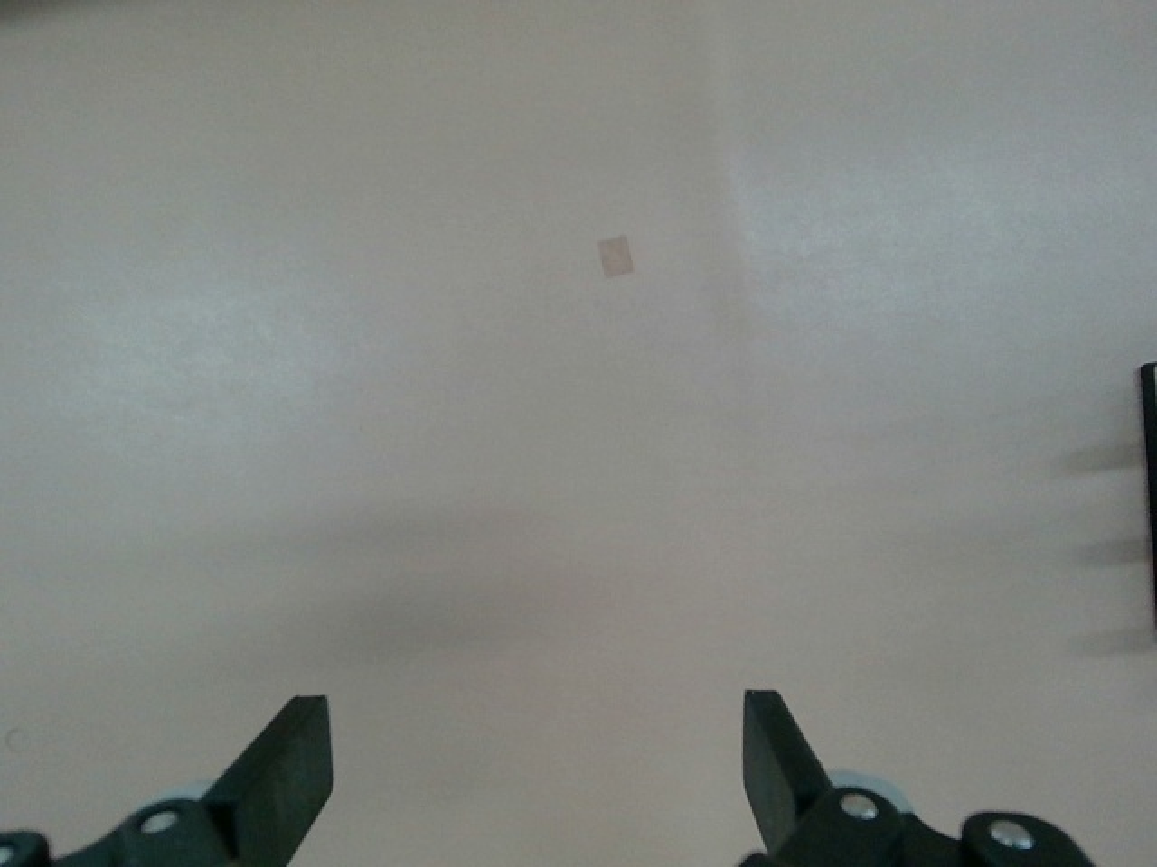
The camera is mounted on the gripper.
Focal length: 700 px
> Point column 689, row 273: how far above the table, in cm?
0.0cm
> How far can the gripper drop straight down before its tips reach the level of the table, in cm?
41.4cm
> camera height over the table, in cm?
57.1cm
